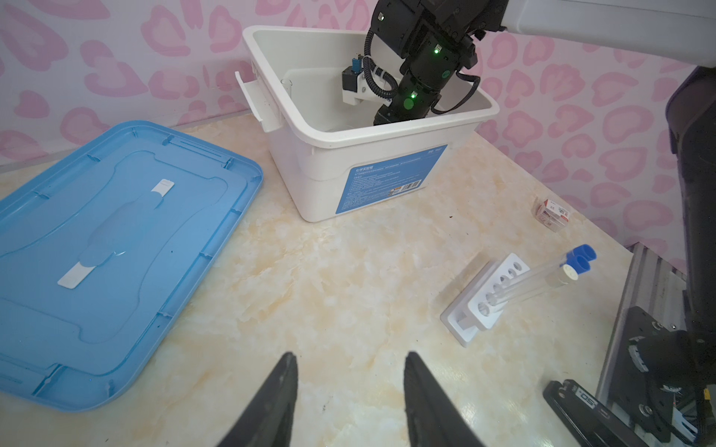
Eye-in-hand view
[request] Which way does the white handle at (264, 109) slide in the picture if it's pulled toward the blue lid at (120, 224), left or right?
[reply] left
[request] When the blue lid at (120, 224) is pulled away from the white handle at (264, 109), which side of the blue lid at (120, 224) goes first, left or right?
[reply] left
